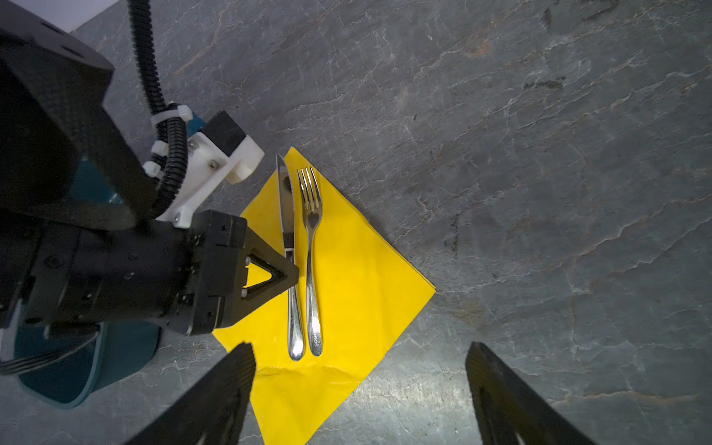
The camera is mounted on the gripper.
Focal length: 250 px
[request] Which of the knife located at 284,200 and the yellow paper napkin located at 358,269 is the camera farther from? Return JSON.
[reply] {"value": "knife"}
[request] Which is at a greater distance from the camera, point 535,335 or the dark teal tray located at 111,358? Return JSON.
[reply] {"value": "dark teal tray located at 111,358"}
[request] I'd like the distance from the camera to the fork located at 311,215. Measure in metres. Return JSON.
[reply] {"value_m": 0.25}
[request] How big is the depth gap between point 223,16 and point 556,355 (metres)? Return JSON.
[reply] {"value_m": 0.17}
